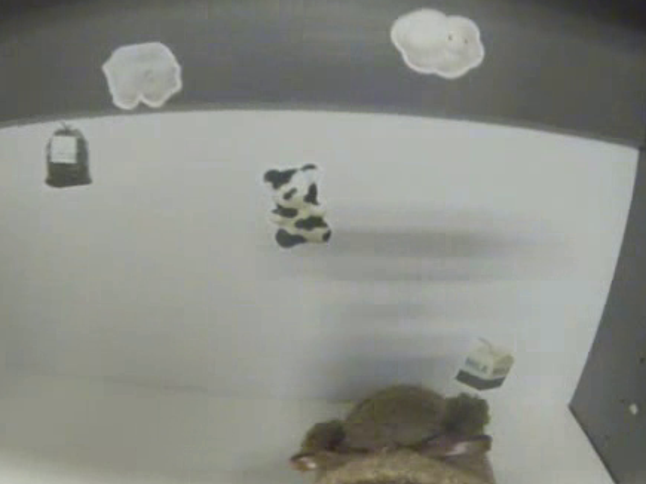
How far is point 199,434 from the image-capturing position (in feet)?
0.88

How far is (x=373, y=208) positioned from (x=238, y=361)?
0.465 ft

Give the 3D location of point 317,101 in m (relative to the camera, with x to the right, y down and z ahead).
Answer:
(-0.003, -0.086, 0.248)

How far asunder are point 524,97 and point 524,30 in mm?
45

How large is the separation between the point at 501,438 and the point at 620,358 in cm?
10.0

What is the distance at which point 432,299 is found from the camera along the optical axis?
0.914 ft

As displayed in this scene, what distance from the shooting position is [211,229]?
272mm

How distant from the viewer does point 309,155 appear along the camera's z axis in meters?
0.26

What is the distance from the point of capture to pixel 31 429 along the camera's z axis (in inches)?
9.97

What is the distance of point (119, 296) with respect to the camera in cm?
28.8

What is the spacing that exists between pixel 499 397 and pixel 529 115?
8.32 inches

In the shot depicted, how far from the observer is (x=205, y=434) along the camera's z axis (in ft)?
0.89

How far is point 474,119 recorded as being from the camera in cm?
24.5

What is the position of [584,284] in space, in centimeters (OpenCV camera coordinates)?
(16.7, 2.6, 27.0)

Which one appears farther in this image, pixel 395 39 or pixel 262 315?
pixel 262 315

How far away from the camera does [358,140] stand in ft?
0.83

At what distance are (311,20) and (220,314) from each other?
8.02 inches

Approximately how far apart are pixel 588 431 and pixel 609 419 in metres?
0.03

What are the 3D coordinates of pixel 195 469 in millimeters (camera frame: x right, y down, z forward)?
(-76, 148, 240)
